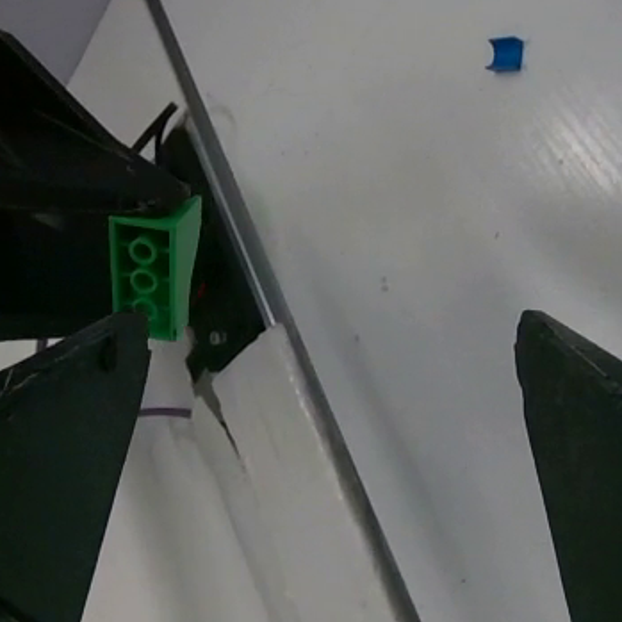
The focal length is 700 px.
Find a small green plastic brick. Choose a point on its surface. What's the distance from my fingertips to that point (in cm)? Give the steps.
Where the fingertips would meet: pixel (329, 323), depth ~ 14.9 cm
Small green plastic brick: pixel (152, 248), depth ~ 16.1 cm
Ahead = object depth - fingertip depth = 16.1 - 14.9 = 1.2 cm
Right of the fingertips ~ -4.1 cm
Down from the fingertips ~ -1.6 cm
Total distance = sqrt(ahead**2 + right**2 + down**2) = sqrt(1.2**2 + (-4.1)**2 + (-1.6)**2) = 4.6 cm
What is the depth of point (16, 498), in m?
0.091
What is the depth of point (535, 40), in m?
0.355
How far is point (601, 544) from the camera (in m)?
0.095
